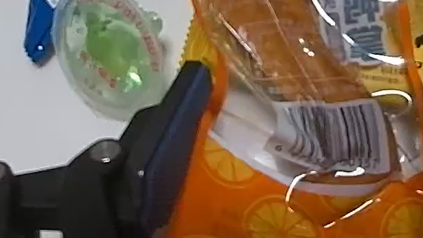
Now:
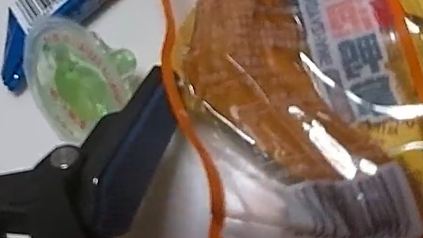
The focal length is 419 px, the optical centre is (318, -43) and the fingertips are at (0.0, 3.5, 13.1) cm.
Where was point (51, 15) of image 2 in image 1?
out of view
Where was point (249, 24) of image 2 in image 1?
out of view
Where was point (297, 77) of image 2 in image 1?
[304, 10]
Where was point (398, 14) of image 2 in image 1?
out of view
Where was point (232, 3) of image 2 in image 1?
out of view
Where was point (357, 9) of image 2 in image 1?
out of view
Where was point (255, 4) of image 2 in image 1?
out of view
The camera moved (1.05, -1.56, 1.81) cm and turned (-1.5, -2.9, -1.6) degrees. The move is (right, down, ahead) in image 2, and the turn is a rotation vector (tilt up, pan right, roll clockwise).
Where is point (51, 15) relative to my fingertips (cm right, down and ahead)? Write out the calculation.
Same point in image 1: out of view, so can't triangulate
Depth by eye ~ 12.7 cm
Right of the camera ~ -9.5 cm
Down from the camera ~ 2.1 cm
From the fingertips = (right, down, depth) - fingertips = (-9.5, 2.1, 12.7) - (0.0, 3.5, 13.1) = (-9.5, -1.4, -0.4) cm
Between the fingers? no
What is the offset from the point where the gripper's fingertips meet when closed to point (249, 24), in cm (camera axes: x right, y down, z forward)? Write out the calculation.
Same point in image 1: out of view, so can't triangulate
Depth by eye ~ 11.6 cm
Right of the camera = (x - centre x) * depth / focal length = (249 - 318) * 11.6 / 419 = -1.9 cm
Down from the camera = (y - centre y) * depth / focal length = (24 - (-43)) * 11.6 / 419 = 1.9 cm
From the fingertips = (right, down, depth) - fingertips = (-1.9, 1.9, 11.6) - (0.0, 3.5, 13.1) = (-1.9, -1.6, -1.5) cm
Between the fingers? no
